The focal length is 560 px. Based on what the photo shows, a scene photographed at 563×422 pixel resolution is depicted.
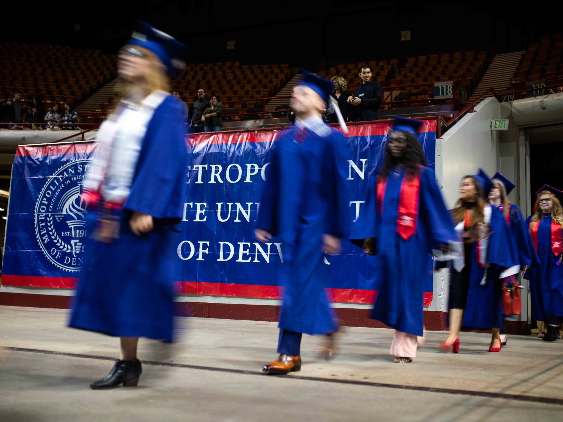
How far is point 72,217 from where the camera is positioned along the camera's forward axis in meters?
8.44

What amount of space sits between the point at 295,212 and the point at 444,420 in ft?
4.35

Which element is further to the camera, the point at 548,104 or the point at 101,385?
the point at 548,104

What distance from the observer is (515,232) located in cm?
518

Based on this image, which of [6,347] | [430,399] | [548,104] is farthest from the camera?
[548,104]

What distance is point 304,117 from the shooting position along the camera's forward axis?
10.2 ft

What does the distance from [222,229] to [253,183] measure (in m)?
0.75

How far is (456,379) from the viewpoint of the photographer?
2788mm

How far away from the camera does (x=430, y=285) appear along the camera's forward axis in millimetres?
6596

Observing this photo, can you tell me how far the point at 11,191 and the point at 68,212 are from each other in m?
1.28

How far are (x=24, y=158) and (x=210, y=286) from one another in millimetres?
3934

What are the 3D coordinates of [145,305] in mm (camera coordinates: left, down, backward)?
(523, 366, -2165)

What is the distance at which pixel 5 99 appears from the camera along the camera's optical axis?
1667cm

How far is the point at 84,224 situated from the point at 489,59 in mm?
13438

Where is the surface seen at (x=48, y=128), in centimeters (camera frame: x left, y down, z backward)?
(536, -191, -1295)

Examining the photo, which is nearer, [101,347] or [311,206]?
[311,206]

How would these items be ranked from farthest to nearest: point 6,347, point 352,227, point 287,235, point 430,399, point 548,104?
1. point 548,104
2. point 352,227
3. point 6,347
4. point 287,235
5. point 430,399

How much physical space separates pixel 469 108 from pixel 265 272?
3613mm

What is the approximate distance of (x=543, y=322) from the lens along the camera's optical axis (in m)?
8.12

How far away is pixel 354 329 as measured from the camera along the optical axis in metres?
6.54

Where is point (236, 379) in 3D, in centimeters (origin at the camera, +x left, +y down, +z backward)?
(21, 78, -260)

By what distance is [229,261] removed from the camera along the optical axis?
747 centimetres

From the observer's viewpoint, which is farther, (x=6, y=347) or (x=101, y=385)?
(x=6, y=347)
